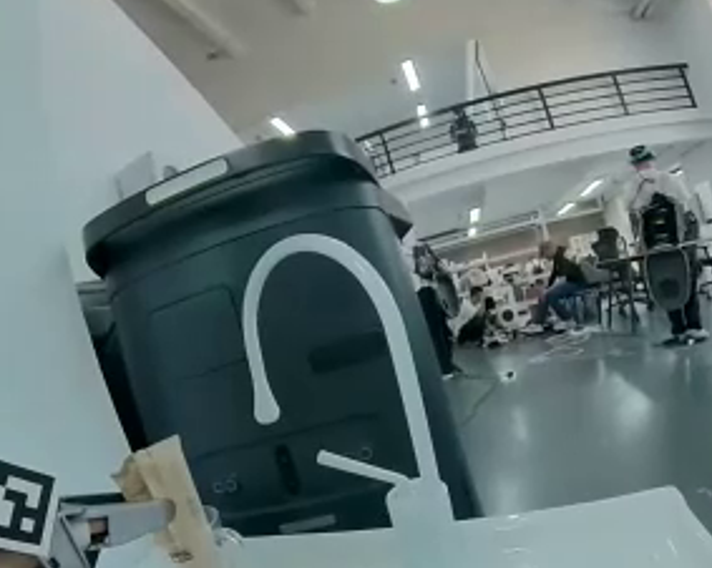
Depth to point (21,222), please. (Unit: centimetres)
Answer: 49.3
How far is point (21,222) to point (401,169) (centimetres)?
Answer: 559.1
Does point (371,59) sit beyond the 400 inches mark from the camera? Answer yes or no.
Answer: No.
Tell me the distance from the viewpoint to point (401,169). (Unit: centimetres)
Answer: 572.8
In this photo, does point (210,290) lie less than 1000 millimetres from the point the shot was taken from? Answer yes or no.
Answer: Yes.
